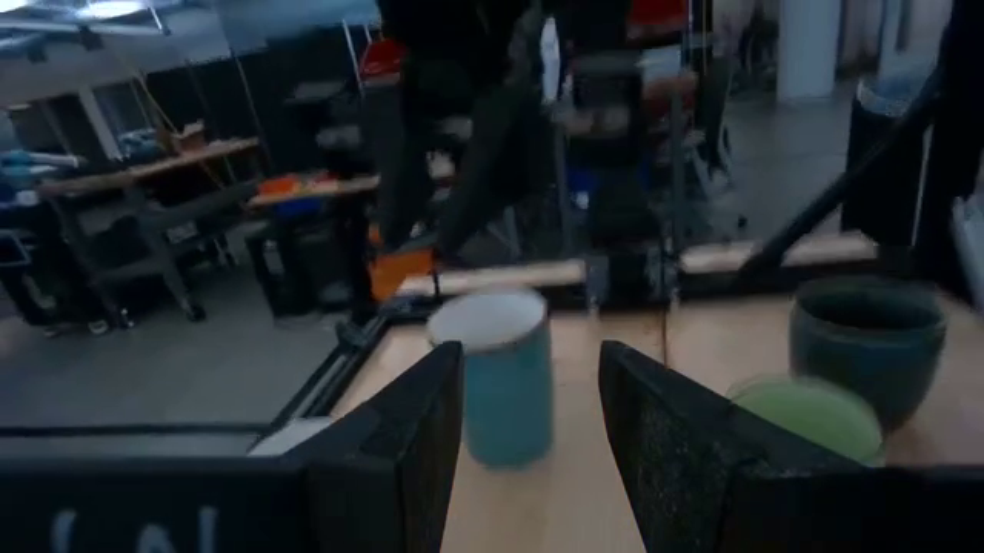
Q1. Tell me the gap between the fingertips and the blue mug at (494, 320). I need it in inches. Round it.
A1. 10 inches

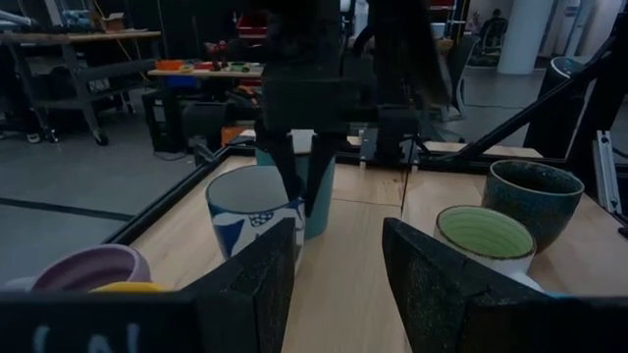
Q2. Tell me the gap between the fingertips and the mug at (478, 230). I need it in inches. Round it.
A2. 11 inches

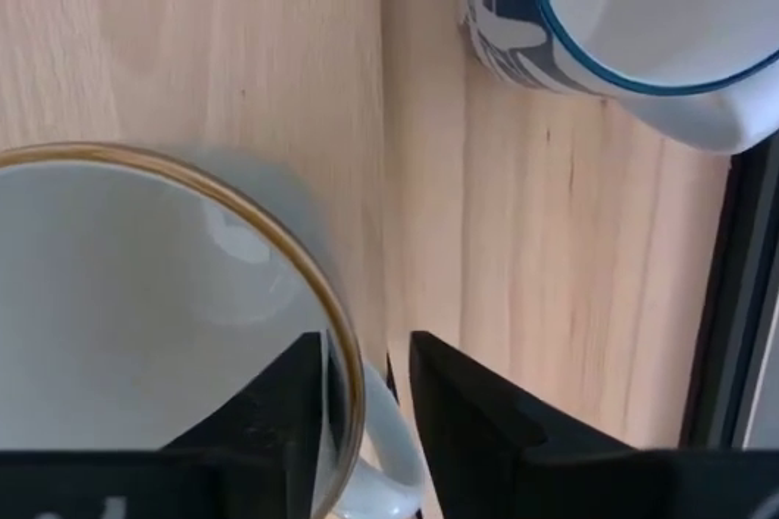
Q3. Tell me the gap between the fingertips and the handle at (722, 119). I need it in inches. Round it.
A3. 5 inches

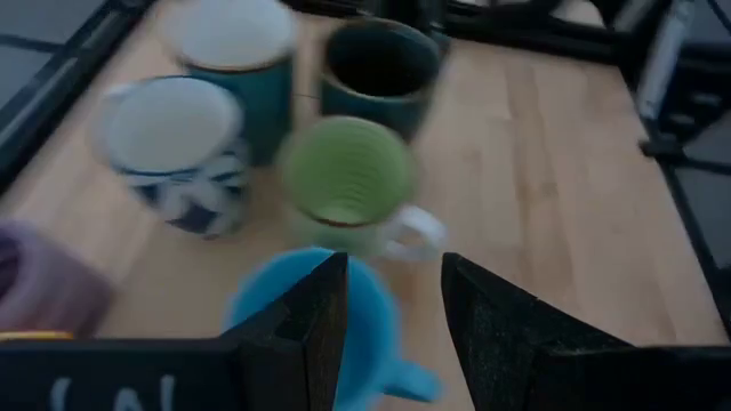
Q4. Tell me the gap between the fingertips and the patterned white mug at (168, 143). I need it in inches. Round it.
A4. 7 inches

